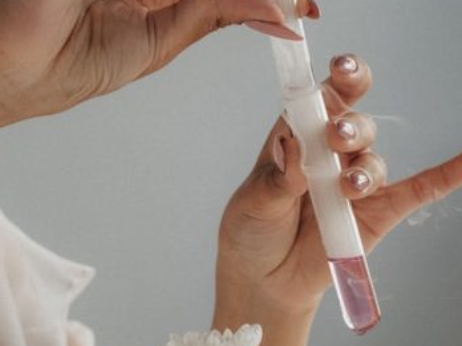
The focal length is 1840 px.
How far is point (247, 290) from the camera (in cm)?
99.5
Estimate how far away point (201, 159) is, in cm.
107.1
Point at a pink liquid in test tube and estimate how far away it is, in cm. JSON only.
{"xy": [355, 293], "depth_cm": 90.2}
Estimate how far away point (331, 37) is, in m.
1.091
